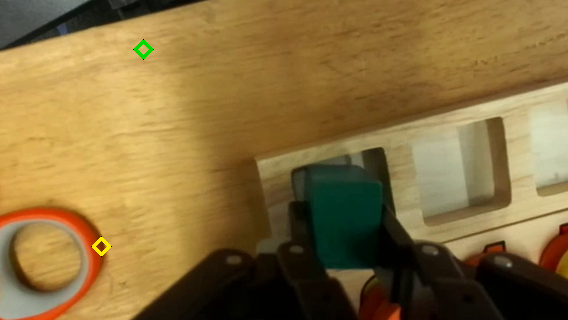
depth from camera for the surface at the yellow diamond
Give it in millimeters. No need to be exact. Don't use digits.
One hundred seventy-two millimetres

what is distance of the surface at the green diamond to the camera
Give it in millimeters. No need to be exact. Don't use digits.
One hundred sixty-five millimetres

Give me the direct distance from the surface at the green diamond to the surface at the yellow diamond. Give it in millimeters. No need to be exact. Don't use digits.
Eighty-two millimetres

